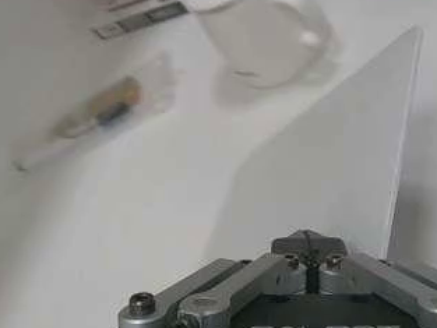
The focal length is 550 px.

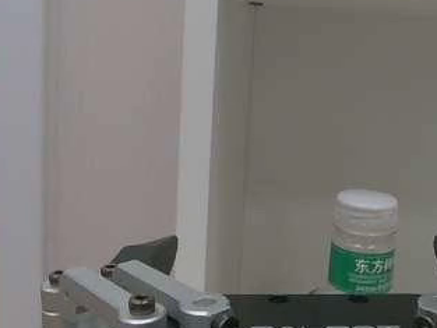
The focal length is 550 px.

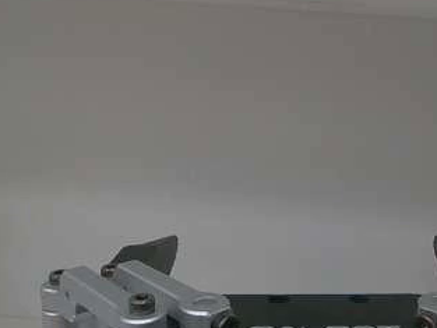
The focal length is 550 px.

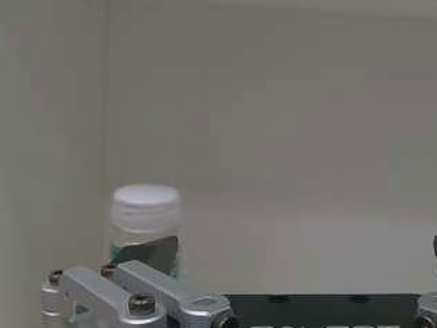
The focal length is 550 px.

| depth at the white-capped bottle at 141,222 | 32.2cm. |
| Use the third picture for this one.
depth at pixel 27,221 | 57.8cm. |
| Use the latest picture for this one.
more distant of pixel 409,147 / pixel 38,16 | Pixel 409,147. |
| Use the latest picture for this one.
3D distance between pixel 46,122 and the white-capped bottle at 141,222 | 13.7cm. |
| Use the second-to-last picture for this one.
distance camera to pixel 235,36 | 51.0cm. |
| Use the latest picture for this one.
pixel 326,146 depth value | 52.1cm. |
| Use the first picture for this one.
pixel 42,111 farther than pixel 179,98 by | 12.9cm. |
